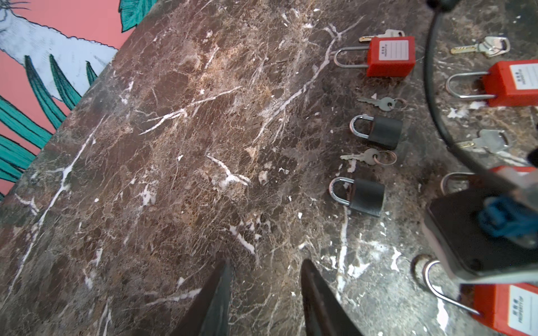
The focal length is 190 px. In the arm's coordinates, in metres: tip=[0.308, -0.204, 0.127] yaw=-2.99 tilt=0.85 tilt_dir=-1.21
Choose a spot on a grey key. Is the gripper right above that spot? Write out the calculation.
Grey key: at (484, 141)
Where the gripper would land: (286, 253)
Offset right in the image ≈ 0.206 m
Offset up in the image ≈ 0.097 m
Image right, in the arm's axes = (cos(yaw), sin(yaw)) = (cos(-2.99), sin(-2.99)) = (-0.989, -0.151)
Image up, in the arm's axes = (-sin(yaw), cos(yaw)) = (0.151, -0.989)
Move = offset right · image right + offset up · image up = 0.206 · (-0.989, -0.151) + 0.097 · (0.151, -0.989) = (-0.189, -0.127) m
Target = tip + move = (0.308, -0.204) + (-0.189, -0.127) = (0.119, -0.331) m
Length of the move = √((-0.189)² + (-0.127)²) = 0.228 m
Lined up (within 0.02 m)? 0.228 ≥ 0.02, so no
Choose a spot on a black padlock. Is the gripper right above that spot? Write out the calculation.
Black padlock: at (385, 130)
Where the gripper would land: (286, 253)
Offset right in the image ≈ 0.115 m
Offset up in the image ≈ 0.115 m
Image right, in the arm's axes = (cos(yaw), sin(yaw)) = (cos(-2.99), sin(-2.99)) = (-0.989, -0.151)
Image up, in the arm's axes = (-sin(yaw), cos(yaw)) = (0.151, -0.989)
Move = offset right · image right + offset up · image up = 0.115 · (-0.989, -0.151) + 0.115 · (0.151, -0.989) = (-0.096, -0.131) m
Target = tip + move = (0.308, -0.204) + (-0.096, -0.131) = (0.212, -0.335) m
Length of the move = √((-0.096)² + (-0.131)²) = 0.162 m
Lined up (within 0.02 m)? 0.162 ≥ 0.02, so no
